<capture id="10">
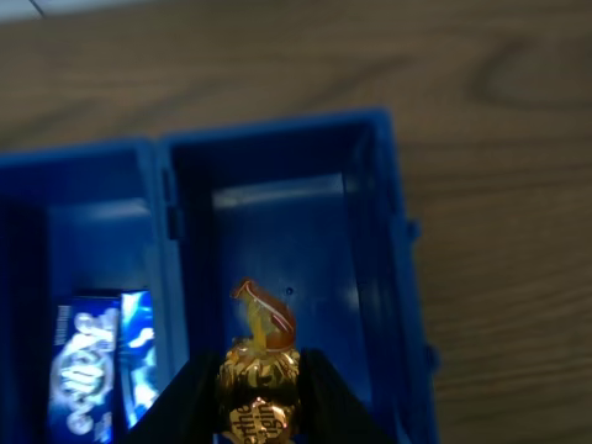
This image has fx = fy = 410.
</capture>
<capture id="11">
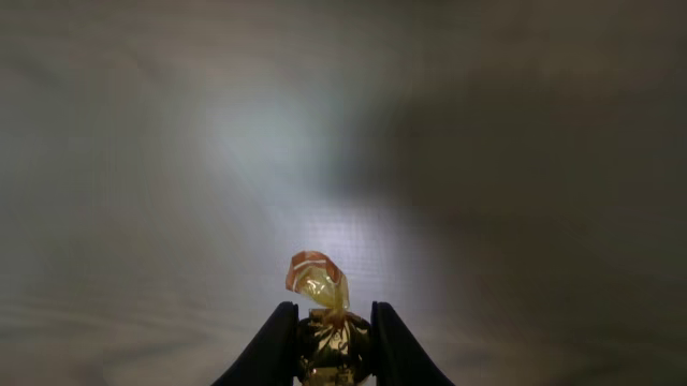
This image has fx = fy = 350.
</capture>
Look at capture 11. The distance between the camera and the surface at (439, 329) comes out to 9.7 inches.
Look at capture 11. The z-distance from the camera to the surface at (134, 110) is 9.6 inches.
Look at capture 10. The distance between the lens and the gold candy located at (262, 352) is 3.2 inches.
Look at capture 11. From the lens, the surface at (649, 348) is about 9.3 inches away.
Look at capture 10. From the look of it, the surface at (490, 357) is 9.5 inches from the camera.
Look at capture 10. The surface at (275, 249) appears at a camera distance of 9.5 inches.
